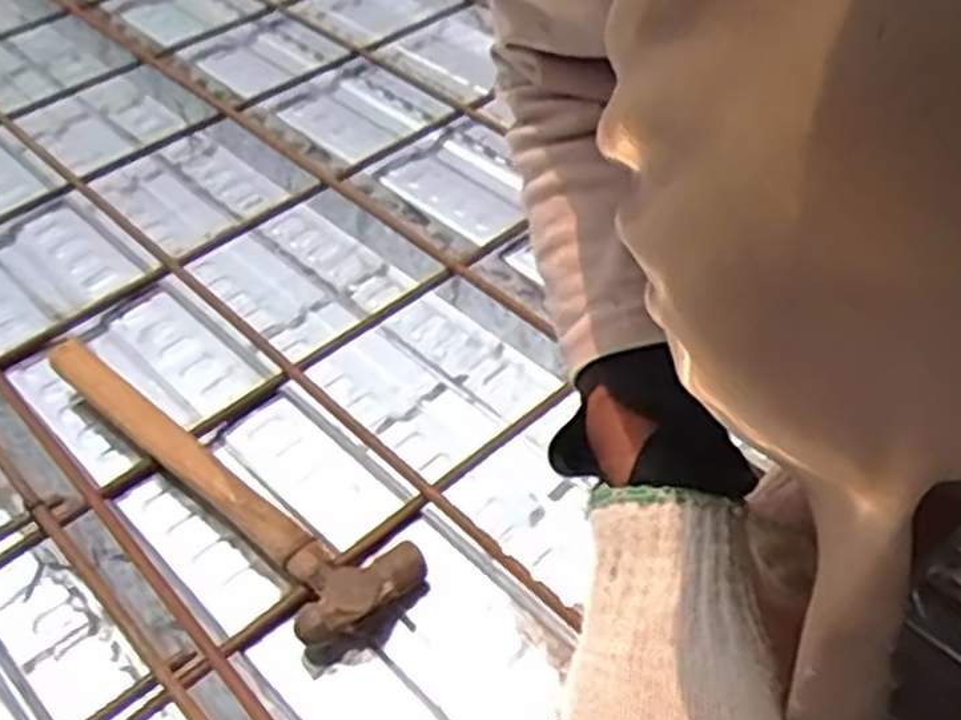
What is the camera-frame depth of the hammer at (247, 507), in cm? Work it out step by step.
Edges: (48, 359), (423, 585)
Real size parallel to the image plane ≈ 26.6 cm
Size in the image = √((423 − 48)² + (585 − 359)²) = 438 px
Focal length ≈ 950 px
Depth = focal length × real size / size in the image = 950 × 26.6 / 438 = 57.7 cm
